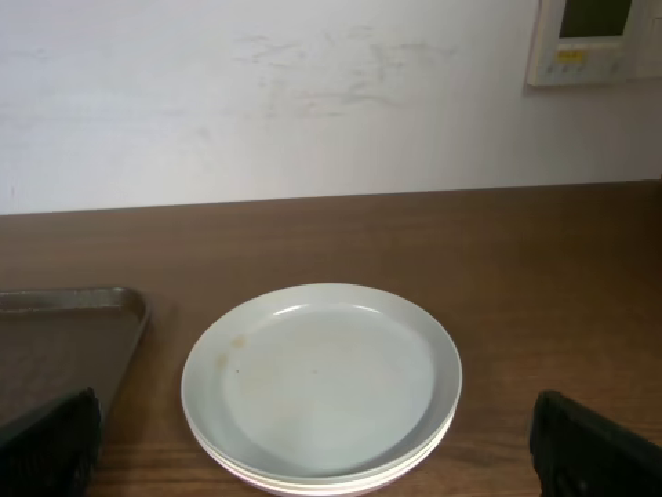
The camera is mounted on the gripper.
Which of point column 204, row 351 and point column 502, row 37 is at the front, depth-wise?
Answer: Point column 204, row 351.
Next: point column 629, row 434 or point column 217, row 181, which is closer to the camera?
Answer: Point column 629, row 434.
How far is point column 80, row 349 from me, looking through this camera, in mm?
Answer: Around 356 mm.
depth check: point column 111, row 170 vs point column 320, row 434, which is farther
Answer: Point column 111, row 170.
